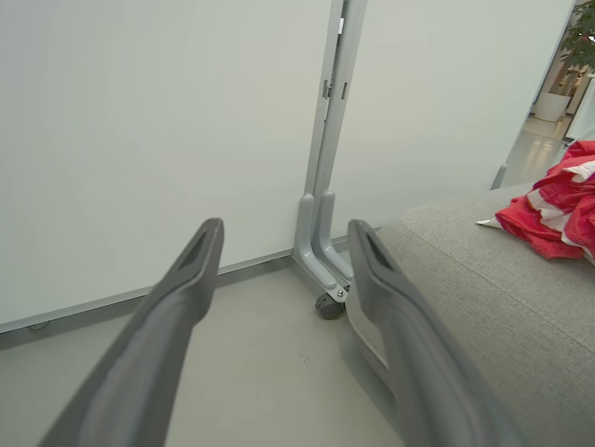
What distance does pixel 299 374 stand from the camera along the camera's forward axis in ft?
1.99

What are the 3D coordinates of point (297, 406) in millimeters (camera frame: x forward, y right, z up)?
(553, 0, -321)

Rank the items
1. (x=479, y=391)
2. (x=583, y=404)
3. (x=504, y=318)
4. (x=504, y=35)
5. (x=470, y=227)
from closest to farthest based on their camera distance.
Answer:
1. (x=479, y=391)
2. (x=583, y=404)
3. (x=504, y=318)
4. (x=470, y=227)
5. (x=504, y=35)

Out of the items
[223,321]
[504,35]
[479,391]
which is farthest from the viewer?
[504,35]

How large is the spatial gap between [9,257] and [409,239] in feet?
2.08

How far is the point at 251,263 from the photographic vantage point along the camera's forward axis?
0.77m

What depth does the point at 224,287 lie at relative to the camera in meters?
0.77

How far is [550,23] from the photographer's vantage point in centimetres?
100.2

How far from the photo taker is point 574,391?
1.039ft

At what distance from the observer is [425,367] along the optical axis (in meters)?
0.07

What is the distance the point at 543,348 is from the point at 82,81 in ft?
2.17

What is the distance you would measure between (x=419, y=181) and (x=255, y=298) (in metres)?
0.63

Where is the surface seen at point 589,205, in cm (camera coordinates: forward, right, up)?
(37.6, 34.5, 2.1)

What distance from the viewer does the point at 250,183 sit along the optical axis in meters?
0.66

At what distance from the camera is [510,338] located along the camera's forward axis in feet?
1.20

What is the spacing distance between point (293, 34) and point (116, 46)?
0.30 m

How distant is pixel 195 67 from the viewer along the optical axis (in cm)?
48.8

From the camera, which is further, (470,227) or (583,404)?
(470,227)

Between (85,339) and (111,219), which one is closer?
(111,219)

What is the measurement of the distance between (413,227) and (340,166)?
0.33 meters

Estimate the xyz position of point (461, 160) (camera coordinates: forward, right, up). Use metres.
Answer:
(1.095, 0.562, 0.216)

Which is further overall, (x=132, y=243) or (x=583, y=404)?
(x=132, y=243)

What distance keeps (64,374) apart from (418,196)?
1.03 m
